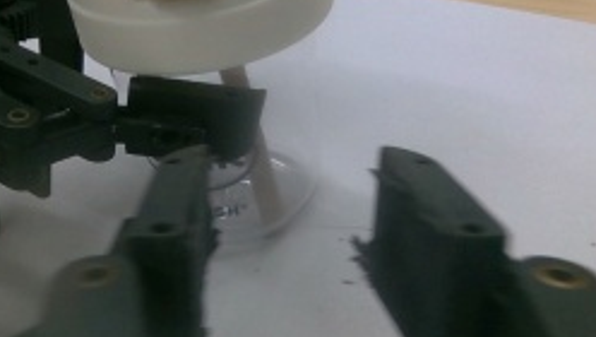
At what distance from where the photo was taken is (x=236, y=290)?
19.0cm

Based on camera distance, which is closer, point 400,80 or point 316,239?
point 316,239

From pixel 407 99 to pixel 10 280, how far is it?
0.665 ft

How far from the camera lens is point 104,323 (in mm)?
59

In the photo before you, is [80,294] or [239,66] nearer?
[80,294]

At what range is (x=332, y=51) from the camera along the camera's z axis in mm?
317

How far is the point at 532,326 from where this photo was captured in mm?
65

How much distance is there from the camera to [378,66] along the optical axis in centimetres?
30.1

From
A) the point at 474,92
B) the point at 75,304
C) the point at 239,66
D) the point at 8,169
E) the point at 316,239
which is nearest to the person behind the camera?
the point at 75,304

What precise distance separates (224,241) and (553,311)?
155 millimetres

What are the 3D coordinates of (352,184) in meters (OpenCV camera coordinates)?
(0.023, 0.007, 0.230)

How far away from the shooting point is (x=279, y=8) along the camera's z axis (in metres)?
0.138

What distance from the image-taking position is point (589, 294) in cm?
6.8

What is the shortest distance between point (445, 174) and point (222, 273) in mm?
122

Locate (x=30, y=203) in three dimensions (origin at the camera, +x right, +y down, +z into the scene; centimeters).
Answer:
(-12.3, 1.6, 22.9)

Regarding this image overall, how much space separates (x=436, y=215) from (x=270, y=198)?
12.5 cm

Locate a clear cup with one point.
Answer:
(251, 188)

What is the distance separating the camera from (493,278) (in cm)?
7.7
